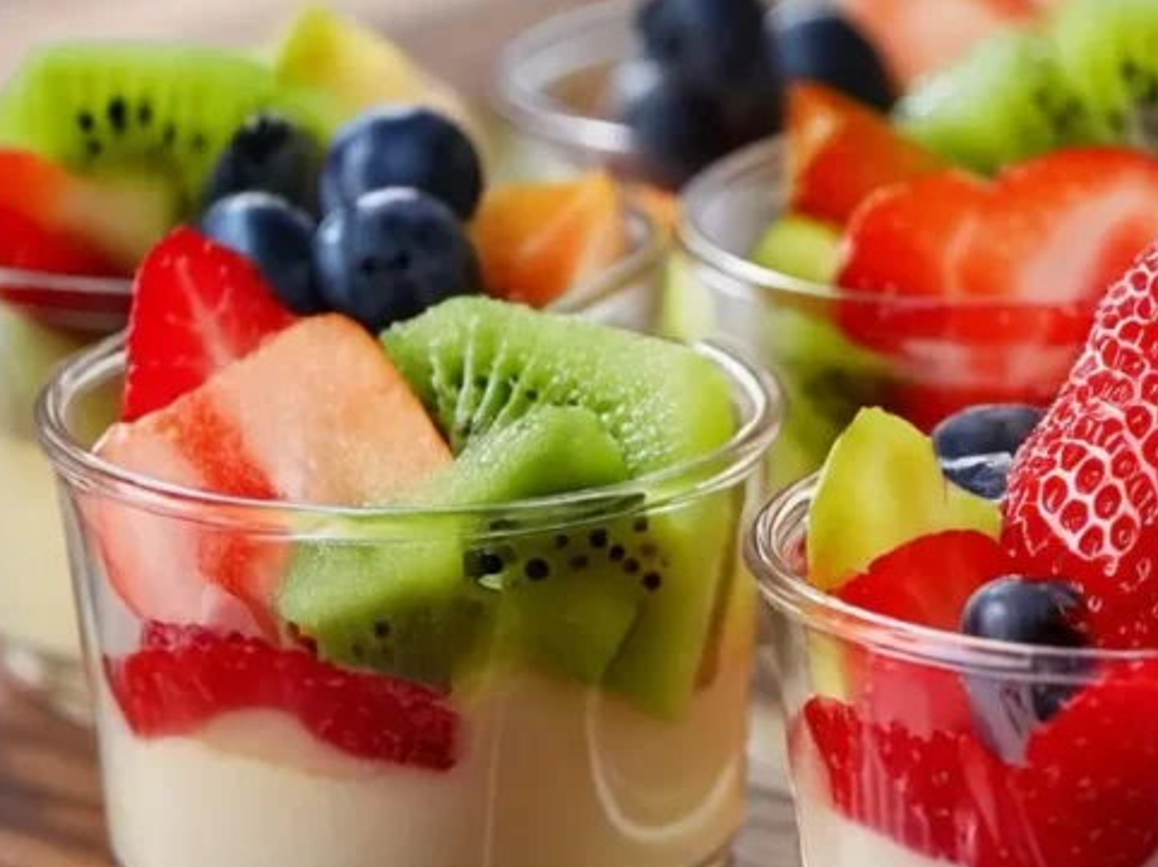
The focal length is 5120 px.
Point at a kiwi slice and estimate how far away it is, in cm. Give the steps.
Position in the image: (645, 431)
Edge pixels: (486, 299), (712, 623)
Size in pixels = sqrt((712 - 486)**2 + (623 - 299)**2) = 395 px
True size ~ 3.6 cm
Distance from the camera = focal length * true size / size in pixels = 5120 * 3.6 / 395 = 46.7 cm
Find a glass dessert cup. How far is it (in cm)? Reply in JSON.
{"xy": [1000, 363], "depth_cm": 50.3}
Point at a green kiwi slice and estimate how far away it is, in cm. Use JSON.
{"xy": [138, 106], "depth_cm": 52.4}
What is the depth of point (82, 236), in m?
0.52
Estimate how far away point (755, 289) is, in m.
0.52
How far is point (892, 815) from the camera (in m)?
0.43
